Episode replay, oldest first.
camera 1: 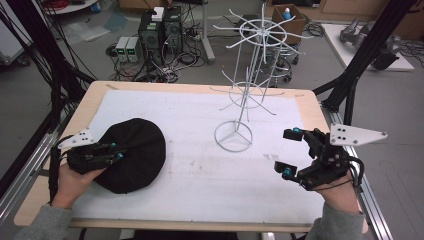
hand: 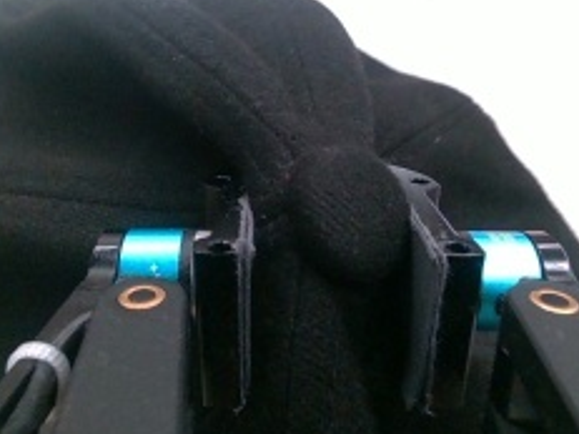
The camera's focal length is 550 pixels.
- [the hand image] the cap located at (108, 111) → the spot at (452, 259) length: 9.1 centimetres
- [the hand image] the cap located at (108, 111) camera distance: 13.0 centimetres
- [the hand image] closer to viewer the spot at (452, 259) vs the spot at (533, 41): the spot at (452, 259)
